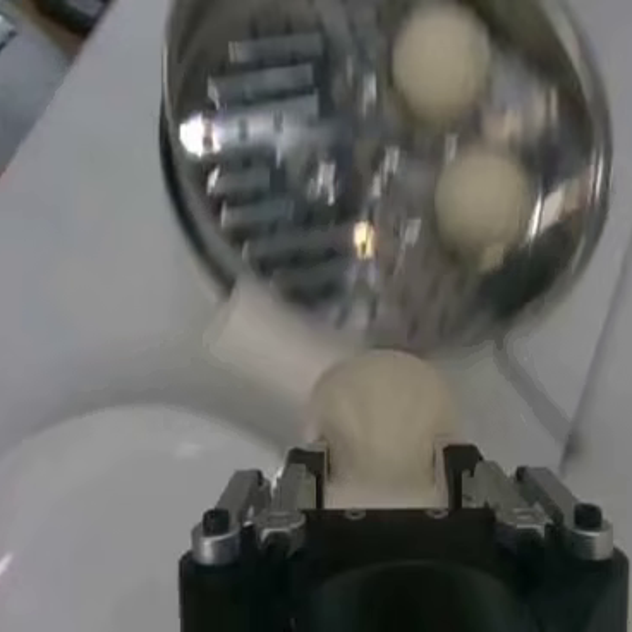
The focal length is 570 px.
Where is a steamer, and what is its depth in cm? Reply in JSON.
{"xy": [320, 191], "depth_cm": 39.1}
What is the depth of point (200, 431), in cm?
46.6
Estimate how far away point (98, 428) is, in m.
0.44
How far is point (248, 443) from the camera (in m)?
0.47
